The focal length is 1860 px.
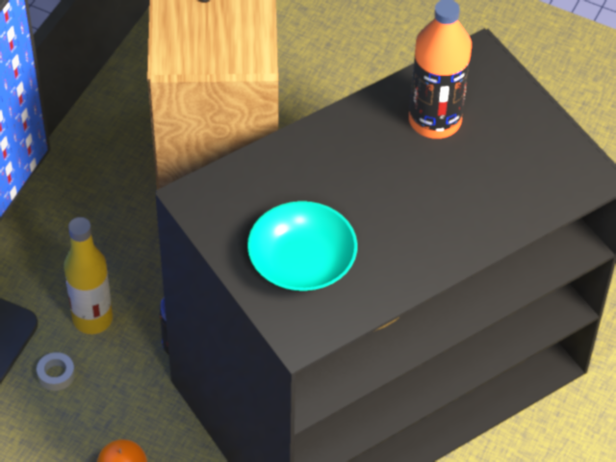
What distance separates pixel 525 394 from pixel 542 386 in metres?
0.03

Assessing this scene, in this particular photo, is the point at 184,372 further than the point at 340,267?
Yes

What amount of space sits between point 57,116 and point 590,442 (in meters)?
0.99

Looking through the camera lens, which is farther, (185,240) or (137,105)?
(137,105)

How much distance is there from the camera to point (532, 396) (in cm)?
269.7

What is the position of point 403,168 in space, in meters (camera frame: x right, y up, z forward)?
(0.122, 0.079, 2.371)

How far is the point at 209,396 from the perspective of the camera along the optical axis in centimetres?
255.9

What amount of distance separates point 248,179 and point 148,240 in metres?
0.53

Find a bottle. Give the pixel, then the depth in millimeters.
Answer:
[87, 281], 2644 millimeters

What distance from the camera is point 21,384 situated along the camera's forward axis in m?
2.70

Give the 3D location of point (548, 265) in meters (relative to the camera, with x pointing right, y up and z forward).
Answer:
(0.319, -0.045, 2.469)

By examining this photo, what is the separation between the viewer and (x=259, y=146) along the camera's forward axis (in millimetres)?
2389

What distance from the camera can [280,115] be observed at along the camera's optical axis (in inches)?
118.44

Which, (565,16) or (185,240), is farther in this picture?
(565,16)

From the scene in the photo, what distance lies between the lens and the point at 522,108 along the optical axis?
2.43m

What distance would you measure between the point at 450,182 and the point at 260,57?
0.972 ft

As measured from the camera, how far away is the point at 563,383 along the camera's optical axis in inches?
106.72

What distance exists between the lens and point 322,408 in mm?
2334
